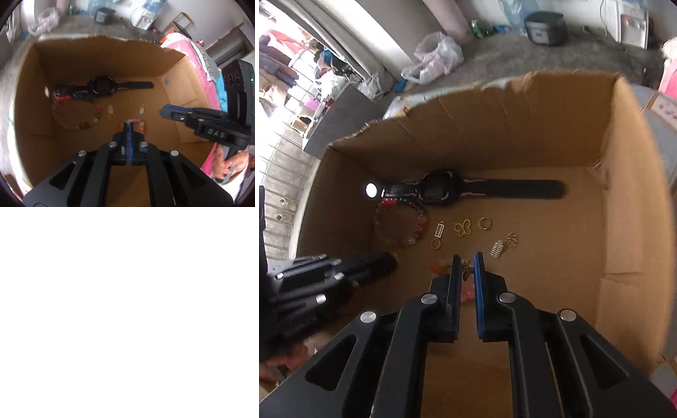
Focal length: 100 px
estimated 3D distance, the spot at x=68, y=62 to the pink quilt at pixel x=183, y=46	58.5 centimeters
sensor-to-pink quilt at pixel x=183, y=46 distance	43.9 centimeters
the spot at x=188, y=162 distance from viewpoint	5.0 centimeters
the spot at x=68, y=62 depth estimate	12.3 centimeters
